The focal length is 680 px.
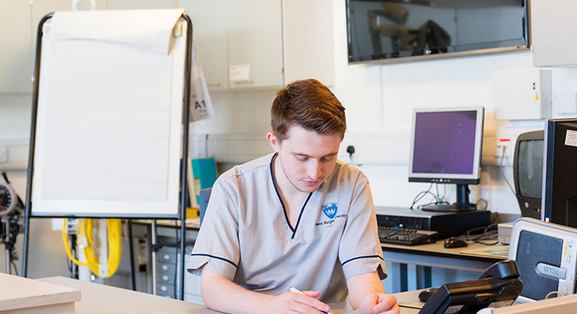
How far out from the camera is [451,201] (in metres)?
3.33

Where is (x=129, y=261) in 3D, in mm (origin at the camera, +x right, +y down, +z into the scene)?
(-942, 618, 4047)

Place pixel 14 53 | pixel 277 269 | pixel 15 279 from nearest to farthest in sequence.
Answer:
1. pixel 15 279
2. pixel 277 269
3. pixel 14 53

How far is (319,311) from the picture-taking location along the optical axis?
151cm

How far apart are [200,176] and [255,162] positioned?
7.08 feet

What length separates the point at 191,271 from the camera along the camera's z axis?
1.80 meters

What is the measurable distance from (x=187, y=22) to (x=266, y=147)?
1.10 metres

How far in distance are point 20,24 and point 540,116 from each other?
2.62 metres

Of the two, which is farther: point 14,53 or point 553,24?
point 14,53

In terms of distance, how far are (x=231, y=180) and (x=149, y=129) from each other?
125 cm

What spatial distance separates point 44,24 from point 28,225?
91cm

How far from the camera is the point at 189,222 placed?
12.2 feet

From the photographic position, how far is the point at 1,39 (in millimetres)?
3552

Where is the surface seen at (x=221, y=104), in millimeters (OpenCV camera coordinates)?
(-413, -327, 4257)

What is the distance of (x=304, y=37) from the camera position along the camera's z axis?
12.1ft

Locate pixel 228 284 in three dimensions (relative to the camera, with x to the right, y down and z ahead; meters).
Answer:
(-0.15, 0.32, 1.71)

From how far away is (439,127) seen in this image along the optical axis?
3096mm

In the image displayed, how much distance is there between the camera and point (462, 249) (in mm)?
2642

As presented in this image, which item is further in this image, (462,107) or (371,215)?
(462,107)

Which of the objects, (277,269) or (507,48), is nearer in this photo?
(277,269)

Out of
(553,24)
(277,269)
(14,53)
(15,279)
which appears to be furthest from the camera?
(14,53)

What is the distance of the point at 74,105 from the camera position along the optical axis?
3.06 metres

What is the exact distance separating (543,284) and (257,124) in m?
2.63
